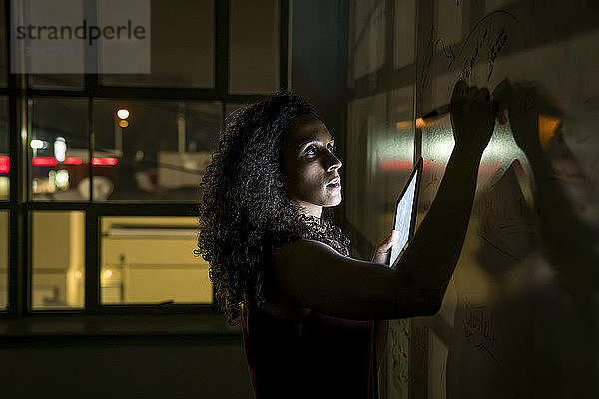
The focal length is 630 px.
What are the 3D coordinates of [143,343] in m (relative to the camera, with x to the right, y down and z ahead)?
(-0.85, 0.78, 3.43)

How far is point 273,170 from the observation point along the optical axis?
132 centimetres

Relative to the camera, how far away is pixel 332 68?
348cm

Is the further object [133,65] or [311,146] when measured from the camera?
[133,65]

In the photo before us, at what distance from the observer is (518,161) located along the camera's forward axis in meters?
1.06

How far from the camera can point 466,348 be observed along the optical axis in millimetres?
1367

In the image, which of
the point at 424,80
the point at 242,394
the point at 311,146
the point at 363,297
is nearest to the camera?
the point at 363,297

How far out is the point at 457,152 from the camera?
102 cm

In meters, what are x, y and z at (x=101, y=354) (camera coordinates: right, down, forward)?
(-1.07, 0.84, 3.41)

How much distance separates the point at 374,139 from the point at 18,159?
208 cm

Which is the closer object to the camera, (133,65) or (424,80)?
(424,80)

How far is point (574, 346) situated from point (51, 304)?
3.37 m

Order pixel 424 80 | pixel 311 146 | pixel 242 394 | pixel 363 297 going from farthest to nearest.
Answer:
pixel 242 394
pixel 424 80
pixel 311 146
pixel 363 297

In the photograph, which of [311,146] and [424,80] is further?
[424,80]

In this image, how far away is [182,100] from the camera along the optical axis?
361cm

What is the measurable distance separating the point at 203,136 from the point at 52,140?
847 millimetres

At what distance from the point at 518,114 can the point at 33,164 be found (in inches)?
124

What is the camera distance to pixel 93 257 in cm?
361

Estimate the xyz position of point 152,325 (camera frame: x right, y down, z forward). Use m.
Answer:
(-0.81, 0.70, 3.50)

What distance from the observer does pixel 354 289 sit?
3.22 feet

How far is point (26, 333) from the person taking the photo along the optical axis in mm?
3348

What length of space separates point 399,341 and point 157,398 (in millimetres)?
1792

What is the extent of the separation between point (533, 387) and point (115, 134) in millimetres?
3040
